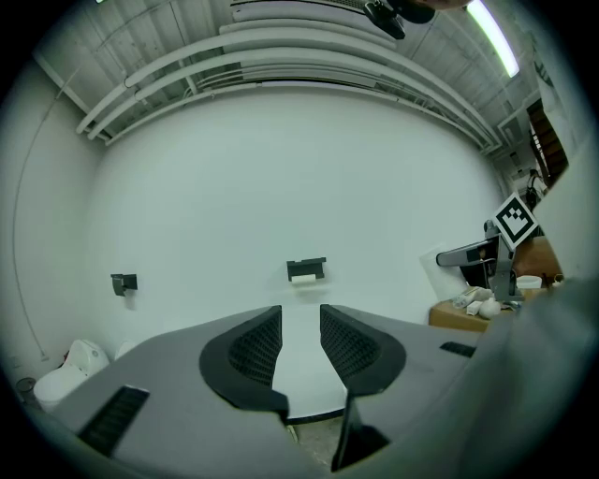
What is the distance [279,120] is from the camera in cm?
83.3

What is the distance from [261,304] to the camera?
0.641m

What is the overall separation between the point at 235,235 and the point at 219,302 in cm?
35.6

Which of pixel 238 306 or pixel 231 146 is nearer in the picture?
pixel 238 306

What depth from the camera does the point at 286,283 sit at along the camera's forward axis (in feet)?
2.191

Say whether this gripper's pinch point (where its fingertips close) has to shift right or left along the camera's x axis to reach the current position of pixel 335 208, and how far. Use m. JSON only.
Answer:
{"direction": "right", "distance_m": 0.185}

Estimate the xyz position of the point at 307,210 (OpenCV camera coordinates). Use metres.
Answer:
(0.038, -0.141, 0.732)

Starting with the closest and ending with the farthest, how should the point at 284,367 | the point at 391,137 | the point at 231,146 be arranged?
the point at 284,367
the point at 231,146
the point at 391,137

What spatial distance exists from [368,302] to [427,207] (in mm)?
834

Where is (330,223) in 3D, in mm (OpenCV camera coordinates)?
(162, -77, 733)

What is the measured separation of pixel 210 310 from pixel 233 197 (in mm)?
609

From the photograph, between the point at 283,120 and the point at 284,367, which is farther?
the point at 283,120

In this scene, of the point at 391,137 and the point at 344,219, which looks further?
the point at 391,137

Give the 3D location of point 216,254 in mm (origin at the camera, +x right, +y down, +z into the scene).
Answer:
(-426, 88, 656)

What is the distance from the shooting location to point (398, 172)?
2.780 feet

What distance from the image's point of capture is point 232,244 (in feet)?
2.203

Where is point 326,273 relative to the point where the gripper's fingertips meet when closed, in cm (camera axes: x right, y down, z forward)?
(12.4, 12.9, 58.5)

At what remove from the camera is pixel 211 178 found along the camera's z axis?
718mm

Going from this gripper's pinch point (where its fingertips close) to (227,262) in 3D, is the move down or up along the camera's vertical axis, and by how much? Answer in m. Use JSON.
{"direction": "down", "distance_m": 0.071}

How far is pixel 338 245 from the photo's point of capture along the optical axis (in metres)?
0.719

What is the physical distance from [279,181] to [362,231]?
1.763 ft

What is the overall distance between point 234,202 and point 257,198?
0.130 m

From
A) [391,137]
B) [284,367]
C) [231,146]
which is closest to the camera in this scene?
[284,367]

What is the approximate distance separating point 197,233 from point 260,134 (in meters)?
0.741

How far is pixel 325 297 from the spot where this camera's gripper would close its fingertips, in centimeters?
62.8

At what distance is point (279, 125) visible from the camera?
0.822 metres

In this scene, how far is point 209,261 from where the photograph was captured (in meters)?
0.647
